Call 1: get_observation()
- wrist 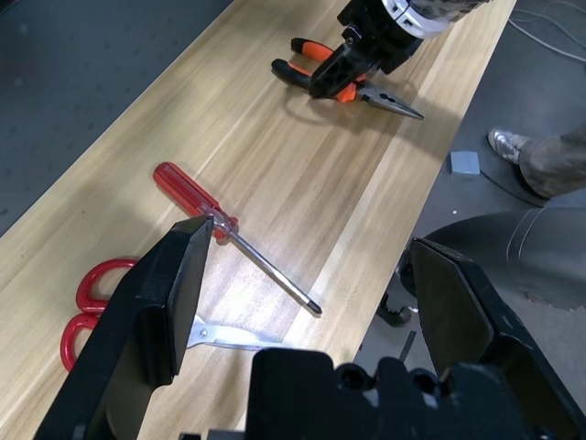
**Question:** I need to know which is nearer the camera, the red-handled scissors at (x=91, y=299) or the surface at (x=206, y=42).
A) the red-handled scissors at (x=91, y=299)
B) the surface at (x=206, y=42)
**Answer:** A)

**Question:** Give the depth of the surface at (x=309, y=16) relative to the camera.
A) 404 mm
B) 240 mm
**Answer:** A)

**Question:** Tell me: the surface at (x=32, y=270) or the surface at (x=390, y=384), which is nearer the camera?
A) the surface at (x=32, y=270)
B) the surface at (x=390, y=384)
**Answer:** B)

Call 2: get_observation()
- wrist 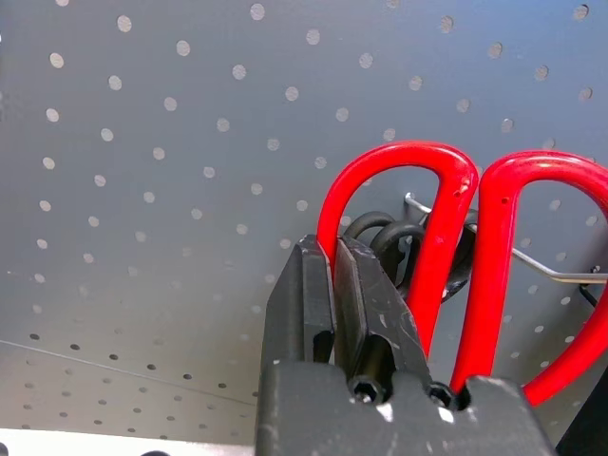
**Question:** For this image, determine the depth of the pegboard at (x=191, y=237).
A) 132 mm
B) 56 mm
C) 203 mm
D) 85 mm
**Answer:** C)

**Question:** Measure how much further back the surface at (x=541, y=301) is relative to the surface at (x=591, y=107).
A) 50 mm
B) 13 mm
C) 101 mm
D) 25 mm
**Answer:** A)

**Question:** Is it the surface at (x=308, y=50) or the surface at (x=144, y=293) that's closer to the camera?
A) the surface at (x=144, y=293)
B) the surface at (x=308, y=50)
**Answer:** B)

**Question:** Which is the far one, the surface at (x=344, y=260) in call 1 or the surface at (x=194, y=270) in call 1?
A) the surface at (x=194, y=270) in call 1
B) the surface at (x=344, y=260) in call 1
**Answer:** B)

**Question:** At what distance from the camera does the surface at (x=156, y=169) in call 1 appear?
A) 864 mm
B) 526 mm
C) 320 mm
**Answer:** C)

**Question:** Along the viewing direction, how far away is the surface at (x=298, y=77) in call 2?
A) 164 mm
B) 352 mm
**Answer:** A)

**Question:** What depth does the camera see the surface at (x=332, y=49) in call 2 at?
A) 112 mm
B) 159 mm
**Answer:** B)

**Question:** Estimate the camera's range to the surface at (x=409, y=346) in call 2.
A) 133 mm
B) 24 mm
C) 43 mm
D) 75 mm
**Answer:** D)

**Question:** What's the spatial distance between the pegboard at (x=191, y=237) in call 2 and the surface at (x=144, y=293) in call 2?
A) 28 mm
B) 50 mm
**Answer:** B)

